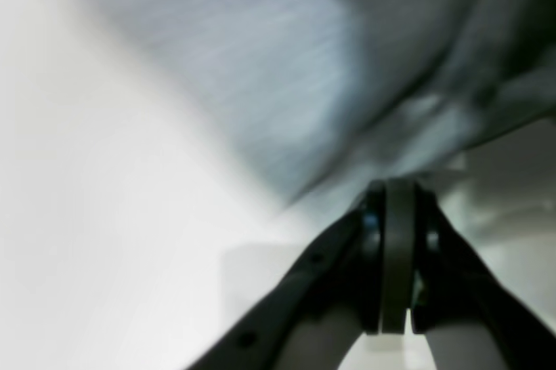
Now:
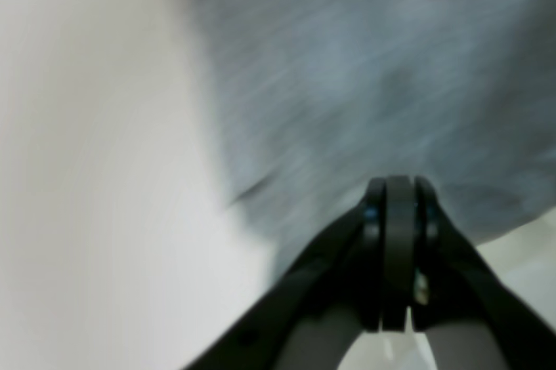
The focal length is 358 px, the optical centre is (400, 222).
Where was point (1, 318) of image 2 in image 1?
out of view
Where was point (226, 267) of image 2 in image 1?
[98, 280]
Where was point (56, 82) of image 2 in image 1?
out of view
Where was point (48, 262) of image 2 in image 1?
out of view
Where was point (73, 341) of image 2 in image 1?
out of view
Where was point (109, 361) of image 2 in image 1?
out of view
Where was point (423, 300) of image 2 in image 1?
on the gripper
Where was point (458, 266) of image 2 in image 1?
on the gripper
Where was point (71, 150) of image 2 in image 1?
out of view
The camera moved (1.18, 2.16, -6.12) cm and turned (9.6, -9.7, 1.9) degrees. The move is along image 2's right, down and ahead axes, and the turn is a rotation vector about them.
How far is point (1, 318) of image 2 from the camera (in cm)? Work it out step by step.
In image 1: out of view, so can't triangulate
Depth by eye ≈ 20.1 cm
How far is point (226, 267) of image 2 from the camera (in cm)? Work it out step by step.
In image 1: (98, 280)
Lens distortion: small
With the camera's turn undone = (98, 280) rotated by (-9.6, 9.7, -1.9) degrees = (183, 342)
Parallax in y = 342 − 267 = 75 px
Pixels from centre = 342 − 222 = 120 px
Depth = (focal length × move down − pixels from centre × move ahead) / parallax = (358 × 2.16 − 120 × (-6.12)) / 75 = (773.28 − (-734.4)) / 75 = 1507.68 / 75 = 20.1 cm
